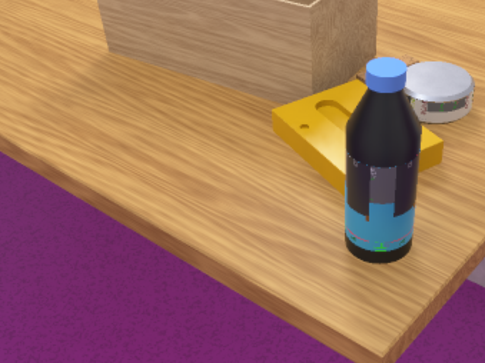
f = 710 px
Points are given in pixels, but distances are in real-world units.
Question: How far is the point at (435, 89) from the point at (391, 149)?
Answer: 255 millimeters.

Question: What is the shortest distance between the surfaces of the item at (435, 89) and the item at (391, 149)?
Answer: 163 millimeters.

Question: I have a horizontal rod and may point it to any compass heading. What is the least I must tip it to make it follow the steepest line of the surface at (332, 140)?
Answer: 0 deg.

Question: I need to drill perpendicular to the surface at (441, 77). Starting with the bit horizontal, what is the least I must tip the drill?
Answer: 90 deg.

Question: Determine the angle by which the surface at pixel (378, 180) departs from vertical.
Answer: 0 deg.

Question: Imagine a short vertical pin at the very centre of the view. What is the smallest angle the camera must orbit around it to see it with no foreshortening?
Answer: 38 deg.

